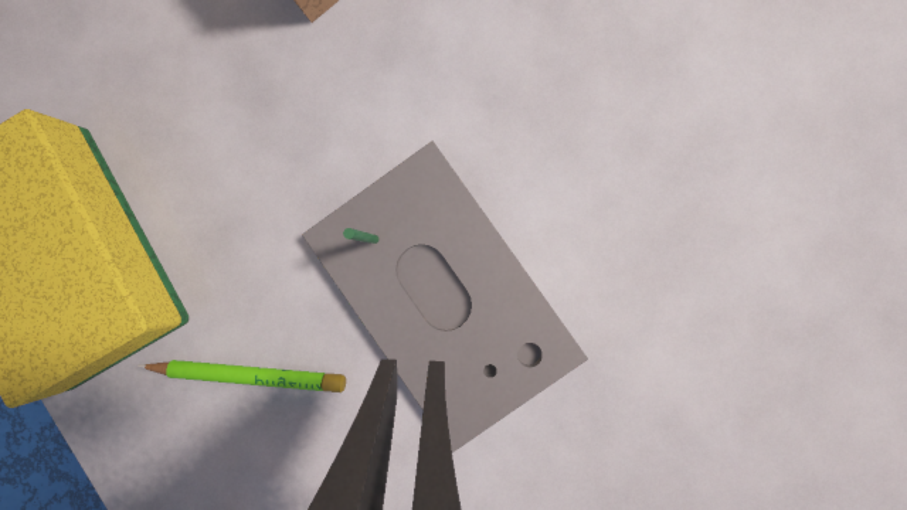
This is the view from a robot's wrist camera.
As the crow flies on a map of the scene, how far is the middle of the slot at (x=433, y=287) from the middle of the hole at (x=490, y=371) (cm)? 4.6 cm.
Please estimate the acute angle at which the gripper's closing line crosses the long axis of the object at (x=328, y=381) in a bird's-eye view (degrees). 2°.
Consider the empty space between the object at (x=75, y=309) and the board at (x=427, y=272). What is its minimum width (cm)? 7.1 cm.
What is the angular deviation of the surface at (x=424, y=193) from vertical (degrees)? 90°.
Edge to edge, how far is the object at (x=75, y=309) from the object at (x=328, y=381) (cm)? 0.6 cm.
